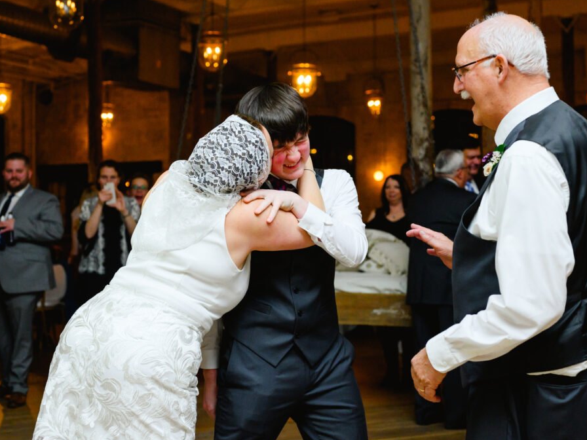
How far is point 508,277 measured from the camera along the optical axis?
4.59 ft

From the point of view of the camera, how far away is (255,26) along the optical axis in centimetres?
1124

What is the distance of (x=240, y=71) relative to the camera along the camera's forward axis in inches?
483

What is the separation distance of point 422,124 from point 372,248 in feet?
3.46

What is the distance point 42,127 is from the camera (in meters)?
15.4

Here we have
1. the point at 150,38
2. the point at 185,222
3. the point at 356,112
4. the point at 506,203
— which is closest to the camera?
the point at 506,203

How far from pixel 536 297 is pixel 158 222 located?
97cm

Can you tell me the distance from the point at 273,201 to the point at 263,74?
11.6 m

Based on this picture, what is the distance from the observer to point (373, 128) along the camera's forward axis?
1327 cm

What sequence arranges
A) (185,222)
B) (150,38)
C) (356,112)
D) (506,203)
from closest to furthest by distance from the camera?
(506,203) → (185,222) → (150,38) → (356,112)

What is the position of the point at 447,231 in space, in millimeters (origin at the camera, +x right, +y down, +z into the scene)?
(983, 73, 4211)

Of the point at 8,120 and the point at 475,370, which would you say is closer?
the point at 475,370

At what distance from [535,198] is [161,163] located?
12.1m

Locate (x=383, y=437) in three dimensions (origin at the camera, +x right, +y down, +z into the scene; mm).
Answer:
(549, 1323, 4020)

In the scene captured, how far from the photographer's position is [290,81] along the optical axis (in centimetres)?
931

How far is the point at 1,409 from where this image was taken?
4730 millimetres

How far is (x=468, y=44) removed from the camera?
1602 mm

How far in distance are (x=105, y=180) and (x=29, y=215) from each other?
0.64m

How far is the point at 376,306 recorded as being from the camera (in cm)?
474

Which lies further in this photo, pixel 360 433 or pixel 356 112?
pixel 356 112

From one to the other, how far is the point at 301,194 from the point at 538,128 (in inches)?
26.5

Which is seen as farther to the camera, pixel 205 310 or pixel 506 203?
pixel 205 310

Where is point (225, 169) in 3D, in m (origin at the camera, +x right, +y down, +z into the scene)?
(-0.17, -0.12, 1.65)
